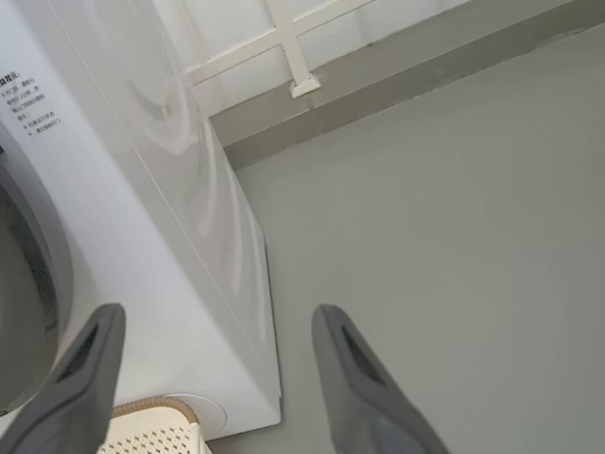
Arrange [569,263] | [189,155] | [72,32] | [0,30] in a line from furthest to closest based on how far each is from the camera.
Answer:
[569,263] → [189,155] → [72,32] → [0,30]

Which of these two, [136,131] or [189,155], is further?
[189,155]

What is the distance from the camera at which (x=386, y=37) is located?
1.302m

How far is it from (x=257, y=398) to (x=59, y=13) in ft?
1.468

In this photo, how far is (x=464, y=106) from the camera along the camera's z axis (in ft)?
3.439

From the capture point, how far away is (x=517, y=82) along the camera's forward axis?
41.34 inches

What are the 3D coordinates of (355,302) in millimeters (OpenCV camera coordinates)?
(76, 113, 736)

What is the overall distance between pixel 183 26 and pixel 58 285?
0.924m

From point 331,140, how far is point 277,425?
0.706 metres

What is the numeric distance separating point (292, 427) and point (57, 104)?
1.554 ft

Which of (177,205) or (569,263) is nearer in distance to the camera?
(177,205)

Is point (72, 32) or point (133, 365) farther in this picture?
point (133, 365)

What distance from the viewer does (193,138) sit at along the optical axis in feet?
2.028

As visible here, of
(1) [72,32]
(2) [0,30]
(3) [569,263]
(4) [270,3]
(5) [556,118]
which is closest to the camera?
(2) [0,30]

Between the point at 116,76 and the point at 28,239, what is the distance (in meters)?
0.178

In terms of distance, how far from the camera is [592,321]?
59.9 cm

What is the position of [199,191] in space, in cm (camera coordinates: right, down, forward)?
(-12.2, -4.2, 55.9)

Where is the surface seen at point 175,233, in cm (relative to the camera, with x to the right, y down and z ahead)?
(-12.0, 0.7, 44.2)

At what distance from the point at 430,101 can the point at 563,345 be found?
0.661m

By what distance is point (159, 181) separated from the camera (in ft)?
1.437

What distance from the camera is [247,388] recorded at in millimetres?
541

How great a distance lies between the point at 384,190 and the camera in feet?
3.043

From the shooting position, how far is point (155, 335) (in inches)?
18.64
